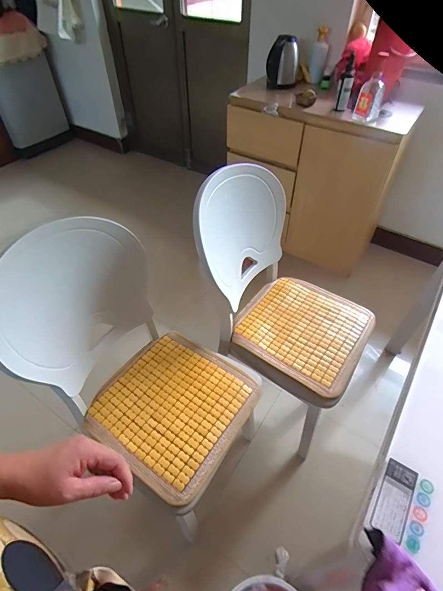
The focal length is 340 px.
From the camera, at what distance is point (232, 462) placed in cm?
129.4

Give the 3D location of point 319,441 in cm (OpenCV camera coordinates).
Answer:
(38.0, 56.7, 131.8)

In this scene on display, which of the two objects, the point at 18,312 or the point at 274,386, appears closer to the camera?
the point at 18,312

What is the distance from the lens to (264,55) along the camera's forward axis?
6.518ft

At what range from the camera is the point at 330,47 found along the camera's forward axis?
1741 mm

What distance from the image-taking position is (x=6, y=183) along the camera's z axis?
237.4 cm

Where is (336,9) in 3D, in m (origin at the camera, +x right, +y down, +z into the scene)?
(0.558, -1.387, 1.651)

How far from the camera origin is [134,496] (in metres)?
1.155

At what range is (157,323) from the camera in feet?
5.921

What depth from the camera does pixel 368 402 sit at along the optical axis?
148.7cm

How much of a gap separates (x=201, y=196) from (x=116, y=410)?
61.6cm

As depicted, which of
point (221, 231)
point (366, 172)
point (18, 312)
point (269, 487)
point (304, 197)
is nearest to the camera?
point (18, 312)

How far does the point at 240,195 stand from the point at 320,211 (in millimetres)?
876

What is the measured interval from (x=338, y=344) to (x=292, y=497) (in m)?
0.599

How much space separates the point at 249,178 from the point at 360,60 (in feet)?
3.900

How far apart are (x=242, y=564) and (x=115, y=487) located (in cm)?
100.7

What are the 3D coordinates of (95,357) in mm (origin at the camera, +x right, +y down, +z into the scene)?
(-337, 165, 911)

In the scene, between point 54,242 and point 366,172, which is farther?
point 366,172

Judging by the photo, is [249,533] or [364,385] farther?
[364,385]

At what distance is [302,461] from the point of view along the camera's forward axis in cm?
129.3

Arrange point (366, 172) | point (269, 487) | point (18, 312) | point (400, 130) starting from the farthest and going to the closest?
point (366, 172), point (400, 130), point (269, 487), point (18, 312)

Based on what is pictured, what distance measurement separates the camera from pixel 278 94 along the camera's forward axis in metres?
1.838

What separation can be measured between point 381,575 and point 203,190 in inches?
32.41
